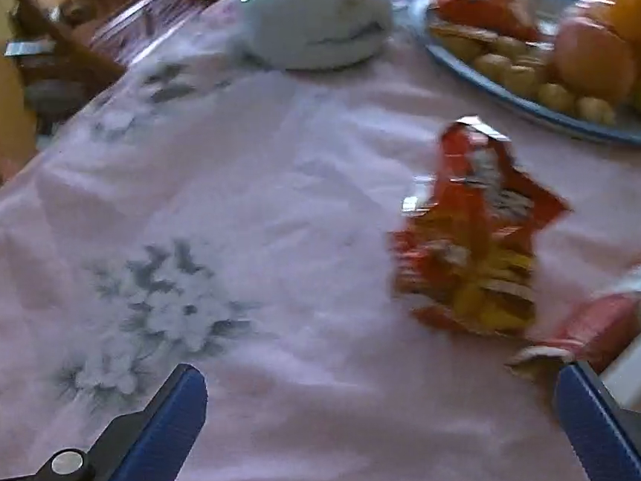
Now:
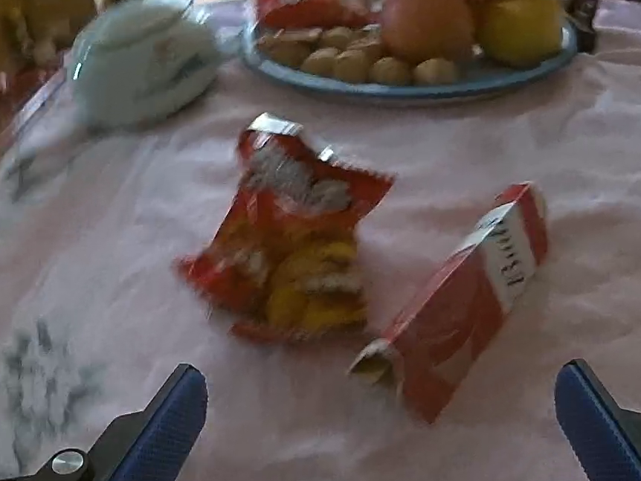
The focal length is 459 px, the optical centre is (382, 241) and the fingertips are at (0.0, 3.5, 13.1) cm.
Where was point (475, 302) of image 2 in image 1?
[622, 338]
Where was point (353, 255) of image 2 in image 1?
[530, 268]
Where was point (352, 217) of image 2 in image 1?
[528, 231]
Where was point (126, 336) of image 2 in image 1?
[285, 280]
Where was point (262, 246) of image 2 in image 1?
[468, 242]
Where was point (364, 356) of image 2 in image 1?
[531, 357]
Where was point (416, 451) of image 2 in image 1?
[550, 447]
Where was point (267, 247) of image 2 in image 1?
[471, 245]
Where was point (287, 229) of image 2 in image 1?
[489, 232]
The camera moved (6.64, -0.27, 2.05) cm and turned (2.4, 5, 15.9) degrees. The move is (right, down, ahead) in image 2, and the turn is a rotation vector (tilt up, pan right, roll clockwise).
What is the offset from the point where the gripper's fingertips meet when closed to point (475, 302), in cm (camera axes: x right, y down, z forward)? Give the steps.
Match in image 1: (622, 338)
Lens distortion: too large to triangulate
Depth: about 17.9 cm
Right of the camera = (x - centre x) * depth / focal length = (475 - 382) * 17.9 / 459 = 3.6 cm
Down from the camera = (y - centre y) * depth / focal length = (302 - 241) * 17.9 / 459 = 2.4 cm
Offset = (right, down, depth) - fingertips = (3.6, 2.4, 17.9) - (0.0, 3.5, 13.1) = (3.6, -1.1, 4.8) cm
If I closed now, would that point be between the fingertips? no
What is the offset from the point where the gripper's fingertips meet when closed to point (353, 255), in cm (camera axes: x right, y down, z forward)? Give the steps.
Match in image 1: (530, 268)
Lens distortion: small
Without the rotation = (530, 268) rotated by (-2.4, -5, -15.9) degrees = (492, 251)
Shift in x = 492 - 353 = 139 px
Pixels from centre = 492 - 382 = 110 px
Depth = (focal length * move right - pixels from centre * move ahead) / shift = (459 * 6.64 - 110 * 2.05) / 139 = (3047.76 - 225.5) / 139 = 2822.26 / 139 = 20.3 cm
Right of the camera = (x - centre x) * depth / focal length = (353 - 382) * 20.3 / 459 = -1.3 cm
Down from the camera = (y - centre y) * depth / focal length = (255 - 241) * 20.3 / 459 = 0.6 cm
Offset = (right, down, depth) - fingertips = (-1.3, 0.6, 20.3) - (0.0, 3.5, 13.1) = (-1.3, -2.9, 7.2) cm
If I closed now, would that point be between the fingertips? no
